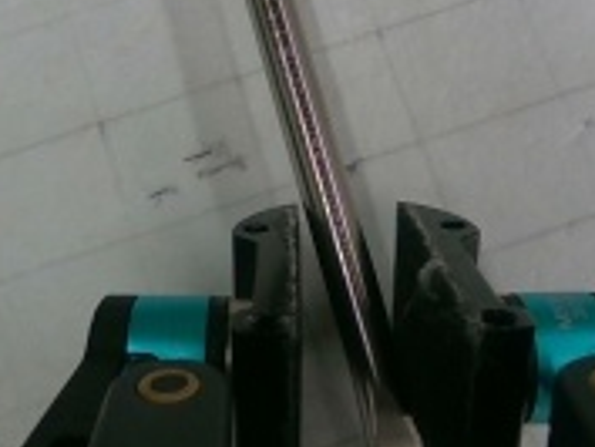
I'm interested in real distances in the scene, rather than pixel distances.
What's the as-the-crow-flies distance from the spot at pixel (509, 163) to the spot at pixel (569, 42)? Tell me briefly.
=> Roughly 2.3 cm in a straight line.
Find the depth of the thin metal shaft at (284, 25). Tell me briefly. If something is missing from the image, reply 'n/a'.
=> About 11.9 cm from the camera.
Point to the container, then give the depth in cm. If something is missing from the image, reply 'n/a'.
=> n/a
